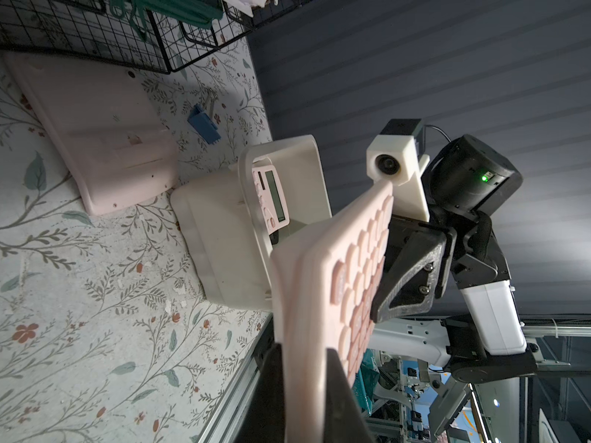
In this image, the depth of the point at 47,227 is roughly 21.8 cm.
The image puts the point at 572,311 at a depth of 63.4 cm.
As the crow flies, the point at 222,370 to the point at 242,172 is 29.7 cm.
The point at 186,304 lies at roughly 34.0 cm from the camera.
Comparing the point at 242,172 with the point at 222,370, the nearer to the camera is the point at 242,172.
